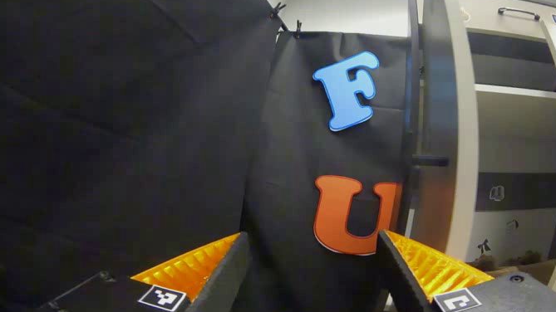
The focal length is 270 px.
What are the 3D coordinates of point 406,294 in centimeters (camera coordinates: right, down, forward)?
(4.9, 6.9, 8.8)

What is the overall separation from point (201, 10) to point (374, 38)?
714 millimetres

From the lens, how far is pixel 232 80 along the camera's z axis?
74.9 cm

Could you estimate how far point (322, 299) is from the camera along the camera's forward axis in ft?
2.404

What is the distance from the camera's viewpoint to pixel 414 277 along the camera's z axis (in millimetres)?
92

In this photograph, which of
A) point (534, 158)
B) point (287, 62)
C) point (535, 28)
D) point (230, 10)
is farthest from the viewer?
point (287, 62)

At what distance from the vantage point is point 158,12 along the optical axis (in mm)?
472

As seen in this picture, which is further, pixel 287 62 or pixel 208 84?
pixel 287 62

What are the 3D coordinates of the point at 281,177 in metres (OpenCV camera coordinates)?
(0.009, 0.080, 0.841)

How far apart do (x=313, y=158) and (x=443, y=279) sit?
803 mm

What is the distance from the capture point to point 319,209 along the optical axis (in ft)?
2.727

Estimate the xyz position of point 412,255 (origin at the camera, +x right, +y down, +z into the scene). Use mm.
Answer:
(63, 60, 112)

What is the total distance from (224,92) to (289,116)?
0.850 ft

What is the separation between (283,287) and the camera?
2.581 ft

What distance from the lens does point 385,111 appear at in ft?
2.841

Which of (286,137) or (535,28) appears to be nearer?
(535,28)

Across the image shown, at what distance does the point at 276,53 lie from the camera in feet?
3.164

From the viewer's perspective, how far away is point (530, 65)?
12.66 inches

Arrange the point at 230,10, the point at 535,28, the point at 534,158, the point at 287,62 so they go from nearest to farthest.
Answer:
the point at 535,28
the point at 534,158
the point at 230,10
the point at 287,62

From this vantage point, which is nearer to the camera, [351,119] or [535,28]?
[535,28]

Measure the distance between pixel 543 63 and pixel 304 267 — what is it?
89.7cm

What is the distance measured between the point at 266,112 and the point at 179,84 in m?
0.370

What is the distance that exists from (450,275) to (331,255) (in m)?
0.736
